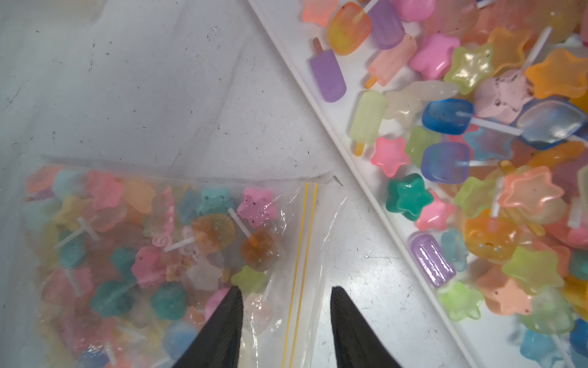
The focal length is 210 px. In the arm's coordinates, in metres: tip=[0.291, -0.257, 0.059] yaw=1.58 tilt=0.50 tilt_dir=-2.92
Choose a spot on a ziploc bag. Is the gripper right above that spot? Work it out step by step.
Ziploc bag: pixel (139, 248)
Going straight down, the gripper lands at: (297, 265)
Error right in the image ≈ -0.098 m
Error up in the image ≈ 0.013 m
Image right, in the arm's axes = (cos(yaw), sin(yaw)) = (cos(1.58), sin(1.58)) = (-0.009, 1.000)
Image up, in the arm's axes = (-sin(yaw), cos(yaw)) = (-1.000, -0.009)
Move = error right · image right + error up · image up = -0.098 · (-0.009, 1.000) + 0.013 · (-1.000, -0.009) = (-0.012, -0.098) m
Target = tip + move = (0.291, -0.257) + (-0.012, -0.098) = (0.279, -0.355) m
Length of the move = √((-0.012)² + (-0.098)²) = 0.099 m
Lined up (within 0.02 m)? 0.099 ≥ 0.02, so no
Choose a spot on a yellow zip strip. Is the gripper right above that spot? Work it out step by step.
Yellow zip strip: pixel (307, 183)
Going straight down, the gripper lands at: (297, 265)
Error right in the image ≈ 0.006 m
Error up in the image ≈ 0.050 m
Image right, in the arm's axes = (cos(yaw), sin(yaw)) = (cos(1.58), sin(1.58)) = (-0.009, 1.000)
Image up, in the arm's axes = (-sin(yaw), cos(yaw)) = (-1.000, -0.009)
Move = error right · image right + error up · image up = 0.006 · (-0.009, 1.000) + 0.050 · (-1.000, -0.009) = (-0.050, 0.006) m
Target = tip + move = (0.291, -0.257) + (-0.050, 0.006) = (0.241, -0.251) m
Length of the move = √((-0.050)² + 0.006²) = 0.050 m
Lined up (within 0.02 m)? 0.050 ≥ 0.02, so no
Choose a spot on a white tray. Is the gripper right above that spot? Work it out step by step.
White tray: pixel (482, 338)
Going straight down, the gripper lands at: (297, 265)
Error right in the image ≈ 0.109 m
Error up in the image ≈ -0.036 m
Image right, in the arm's axes = (cos(yaw), sin(yaw)) = (cos(1.58), sin(1.58)) = (-0.009, 1.000)
Image up, in the arm's axes = (-sin(yaw), cos(yaw)) = (-1.000, -0.009)
Move = error right · image right + error up · image up = 0.109 · (-0.009, 1.000) + (-0.036) · (-1.000, -0.009) = (0.035, 0.109) m
Target = tip + move = (0.291, -0.257) + (0.035, 0.109) = (0.326, -0.148) m
Length of the move = √(0.035² + 0.109²) = 0.114 m
Lined up (within 0.02 m)? 0.114 ≥ 0.02, so no
